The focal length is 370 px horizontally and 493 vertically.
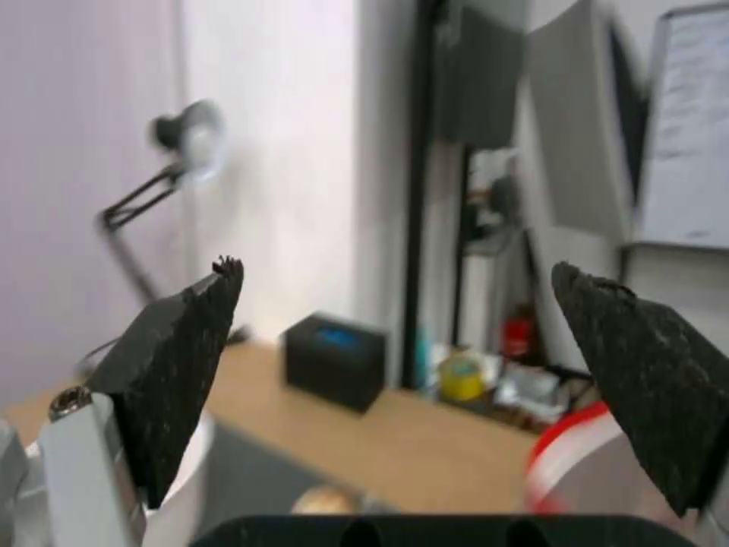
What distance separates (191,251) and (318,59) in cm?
55.5

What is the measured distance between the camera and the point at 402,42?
2.991 ft

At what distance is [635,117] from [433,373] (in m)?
1.162

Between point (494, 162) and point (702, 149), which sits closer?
point (702, 149)

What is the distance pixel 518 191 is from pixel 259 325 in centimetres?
211.0

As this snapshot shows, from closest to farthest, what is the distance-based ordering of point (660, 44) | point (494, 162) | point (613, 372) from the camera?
point (613, 372) → point (660, 44) → point (494, 162)

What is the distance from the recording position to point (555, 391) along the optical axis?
1.789 metres

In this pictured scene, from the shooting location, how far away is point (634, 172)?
1.444 metres

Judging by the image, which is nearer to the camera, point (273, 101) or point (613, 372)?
point (613, 372)

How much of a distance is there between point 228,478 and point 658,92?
8.522ft

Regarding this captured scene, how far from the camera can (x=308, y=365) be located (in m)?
0.765

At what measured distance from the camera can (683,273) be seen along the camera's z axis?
7.570ft

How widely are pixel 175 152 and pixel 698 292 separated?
2.910 meters

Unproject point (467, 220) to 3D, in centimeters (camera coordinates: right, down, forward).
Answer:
(37.2, -14.9, 134.9)

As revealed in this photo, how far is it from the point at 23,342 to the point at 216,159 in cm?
71.2

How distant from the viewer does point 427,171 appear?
2.857ft

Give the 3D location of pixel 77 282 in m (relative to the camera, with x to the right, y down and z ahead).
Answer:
(-0.865, 0.015, 1.110)

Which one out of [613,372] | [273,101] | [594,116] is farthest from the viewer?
[594,116]

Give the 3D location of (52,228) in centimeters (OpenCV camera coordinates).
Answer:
(-88.3, -10.0, 103.9)

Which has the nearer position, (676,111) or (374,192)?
(374,192)

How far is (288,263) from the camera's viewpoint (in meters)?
0.916

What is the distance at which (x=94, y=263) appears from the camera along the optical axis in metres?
1.141

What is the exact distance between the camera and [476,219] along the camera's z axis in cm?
196.0
